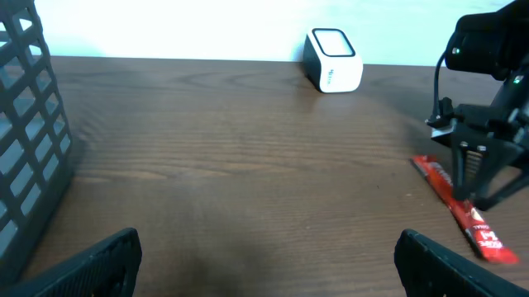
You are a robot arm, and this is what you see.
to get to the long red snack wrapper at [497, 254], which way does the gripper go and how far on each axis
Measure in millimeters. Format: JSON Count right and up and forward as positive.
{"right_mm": 234, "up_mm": -142, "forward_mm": 124}

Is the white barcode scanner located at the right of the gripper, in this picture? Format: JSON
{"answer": true}

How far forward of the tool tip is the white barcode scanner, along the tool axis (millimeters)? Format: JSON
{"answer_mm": 428}

